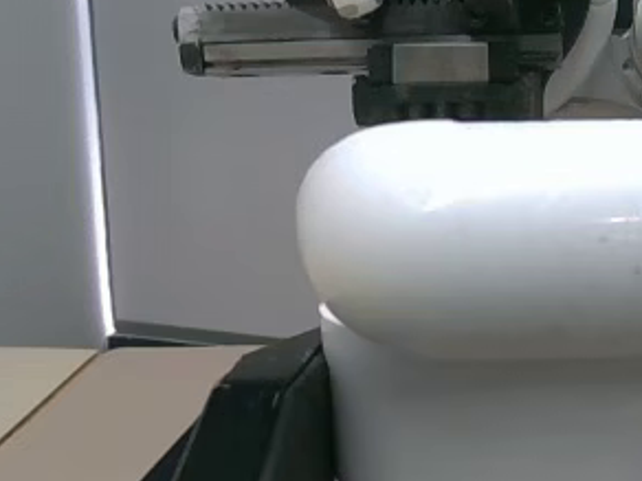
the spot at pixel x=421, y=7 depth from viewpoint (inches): 5.8
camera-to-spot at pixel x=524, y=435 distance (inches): 3.4
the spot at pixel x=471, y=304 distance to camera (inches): 2.9
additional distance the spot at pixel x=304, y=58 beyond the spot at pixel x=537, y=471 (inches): 2.9
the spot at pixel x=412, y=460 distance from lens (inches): 3.5
